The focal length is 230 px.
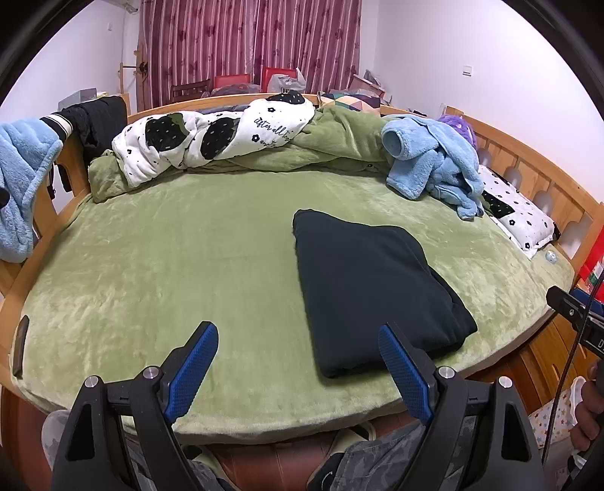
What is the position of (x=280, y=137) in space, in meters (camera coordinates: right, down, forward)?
(-0.062, -0.420, 0.699)

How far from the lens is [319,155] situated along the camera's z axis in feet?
2.45

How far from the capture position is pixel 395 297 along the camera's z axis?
12.30 inches

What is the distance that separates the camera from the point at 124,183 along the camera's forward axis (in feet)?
2.05

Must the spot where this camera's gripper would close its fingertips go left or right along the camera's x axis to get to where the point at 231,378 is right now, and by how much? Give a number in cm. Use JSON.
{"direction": "left", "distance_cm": 9.0}

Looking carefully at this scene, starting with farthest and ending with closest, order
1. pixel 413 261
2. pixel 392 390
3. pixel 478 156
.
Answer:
pixel 478 156 → pixel 413 261 → pixel 392 390

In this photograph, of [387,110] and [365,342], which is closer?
[365,342]

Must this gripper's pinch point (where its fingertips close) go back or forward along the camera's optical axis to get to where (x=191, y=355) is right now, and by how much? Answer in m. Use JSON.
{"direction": "back", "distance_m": 0.043}

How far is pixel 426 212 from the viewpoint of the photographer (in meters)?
0.65

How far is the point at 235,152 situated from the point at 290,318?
60.2cm

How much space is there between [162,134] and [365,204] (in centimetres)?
69.7

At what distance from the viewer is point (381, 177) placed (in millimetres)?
829

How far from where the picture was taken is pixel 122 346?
27.2cm

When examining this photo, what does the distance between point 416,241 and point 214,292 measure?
393 millimetres

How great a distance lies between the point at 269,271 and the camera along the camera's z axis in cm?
42.1

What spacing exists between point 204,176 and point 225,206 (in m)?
0.25

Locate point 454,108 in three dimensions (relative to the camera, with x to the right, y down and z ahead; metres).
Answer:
(1.059, -1.049, 1.043)

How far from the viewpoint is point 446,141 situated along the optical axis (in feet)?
2.14

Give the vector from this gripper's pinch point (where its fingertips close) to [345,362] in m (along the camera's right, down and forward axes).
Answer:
(0.056, 0.083, 0.123)

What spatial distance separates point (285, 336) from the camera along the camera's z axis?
1.073 ft

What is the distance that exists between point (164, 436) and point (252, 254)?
1.356 feet

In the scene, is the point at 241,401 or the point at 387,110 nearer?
the point at 241,401

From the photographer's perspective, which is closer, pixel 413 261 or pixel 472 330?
pixel 472 330

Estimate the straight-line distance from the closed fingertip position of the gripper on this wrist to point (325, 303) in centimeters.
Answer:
19.5

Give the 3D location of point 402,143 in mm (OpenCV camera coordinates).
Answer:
(325, -372, 606)

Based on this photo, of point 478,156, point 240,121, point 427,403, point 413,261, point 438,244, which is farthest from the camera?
point 478,156

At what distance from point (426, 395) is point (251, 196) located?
63.1cm
